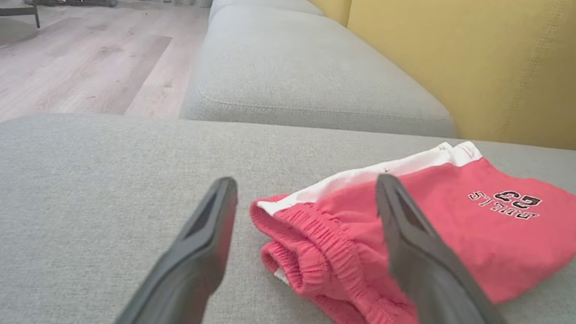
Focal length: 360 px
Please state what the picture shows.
The picture shows two dark gripper fingers positioned near a crumpled red and white garment on a grey sofa with yellow upholstery behind it.

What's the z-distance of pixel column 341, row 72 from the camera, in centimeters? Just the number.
76.8

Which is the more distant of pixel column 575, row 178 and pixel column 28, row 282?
pixel column 575, row 178

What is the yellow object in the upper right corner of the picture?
A sofa backrest

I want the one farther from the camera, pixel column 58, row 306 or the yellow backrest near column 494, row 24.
yellow backrest near column 494, row 24

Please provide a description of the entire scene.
A red garment with white trim and dark lettering lies crumpled on a grey upholstered sofa, with two dark gripper fingers extending into view from the bottom of the picture. Yellow upholstery rises behind the seat at the upper right. A pale wood-look floor is visible at the upper left.

